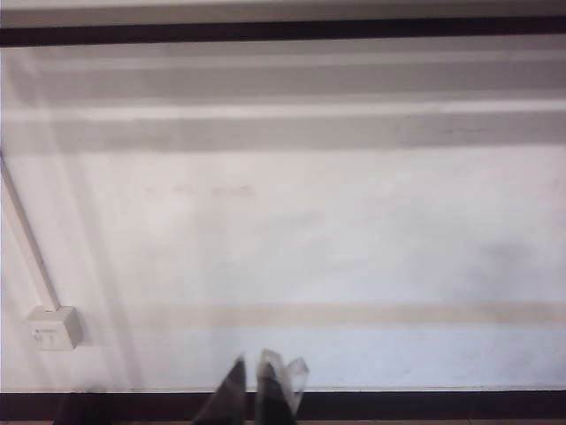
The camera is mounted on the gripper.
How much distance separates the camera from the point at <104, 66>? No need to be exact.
About 35 cm
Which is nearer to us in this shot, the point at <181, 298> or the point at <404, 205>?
The point at <404, 205>
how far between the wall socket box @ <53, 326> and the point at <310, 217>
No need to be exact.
About 35 cm
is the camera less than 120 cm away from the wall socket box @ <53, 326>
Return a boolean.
True
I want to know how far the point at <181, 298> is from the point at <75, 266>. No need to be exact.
About 12 cm
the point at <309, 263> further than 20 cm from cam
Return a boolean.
True
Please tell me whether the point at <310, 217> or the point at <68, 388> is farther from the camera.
The point at <68, 388>
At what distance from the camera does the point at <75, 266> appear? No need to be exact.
About 45 cm
